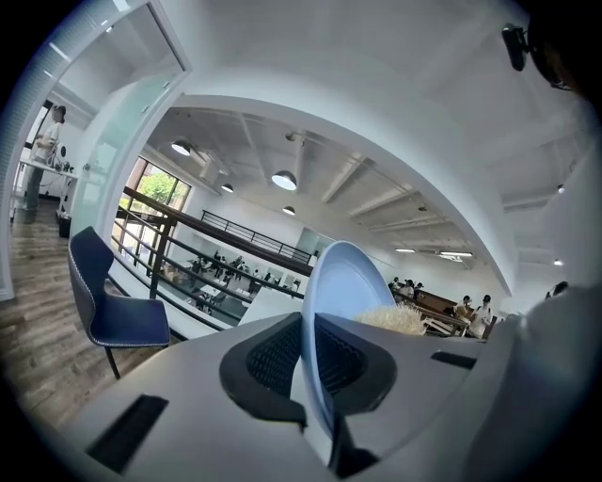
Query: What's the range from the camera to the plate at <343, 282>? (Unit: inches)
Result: I'd say 6.8in.
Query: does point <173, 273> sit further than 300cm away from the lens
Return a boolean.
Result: true
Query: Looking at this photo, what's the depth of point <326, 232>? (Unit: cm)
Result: I'd say 686.9cm.
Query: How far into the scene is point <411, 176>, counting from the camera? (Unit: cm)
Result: 116.1cm.
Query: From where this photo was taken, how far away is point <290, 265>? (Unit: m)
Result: It's about 1.029m away.
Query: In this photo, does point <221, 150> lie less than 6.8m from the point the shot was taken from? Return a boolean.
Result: true
